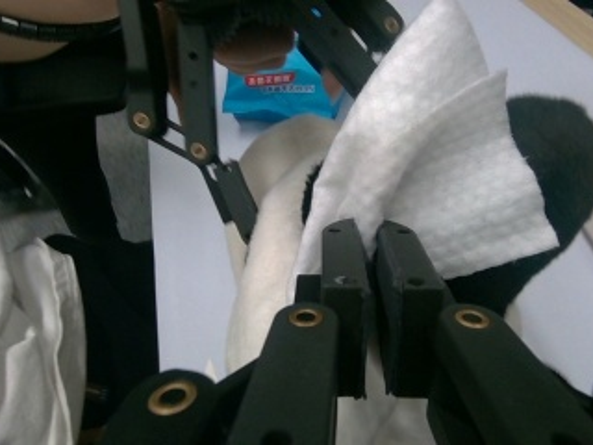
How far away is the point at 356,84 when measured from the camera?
15.3cm

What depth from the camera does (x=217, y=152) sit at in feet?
0.518

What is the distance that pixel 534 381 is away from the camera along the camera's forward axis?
0.168 feet

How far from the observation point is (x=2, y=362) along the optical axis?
309 mm

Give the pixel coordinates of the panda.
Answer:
(556, 143)

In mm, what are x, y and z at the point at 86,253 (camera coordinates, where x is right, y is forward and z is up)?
(-209, 416, -31)

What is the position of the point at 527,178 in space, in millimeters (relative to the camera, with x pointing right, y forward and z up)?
(62, 104, 12)

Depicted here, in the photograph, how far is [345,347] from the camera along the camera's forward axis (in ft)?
0.247

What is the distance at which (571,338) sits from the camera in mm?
261

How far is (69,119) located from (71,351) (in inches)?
9.44

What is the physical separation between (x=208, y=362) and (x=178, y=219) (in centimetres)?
13.6

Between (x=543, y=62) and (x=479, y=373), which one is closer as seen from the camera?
(x=479, y=373)

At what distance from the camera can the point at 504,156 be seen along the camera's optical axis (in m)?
0.109

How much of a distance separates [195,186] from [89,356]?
0.181m

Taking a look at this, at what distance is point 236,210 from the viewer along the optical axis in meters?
0.161

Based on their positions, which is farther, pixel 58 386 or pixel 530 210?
pixel 58 386

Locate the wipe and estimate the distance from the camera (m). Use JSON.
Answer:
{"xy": [436, 158], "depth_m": 0.113}

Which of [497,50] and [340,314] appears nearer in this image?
[340,314]

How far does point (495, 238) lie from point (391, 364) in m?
0.060
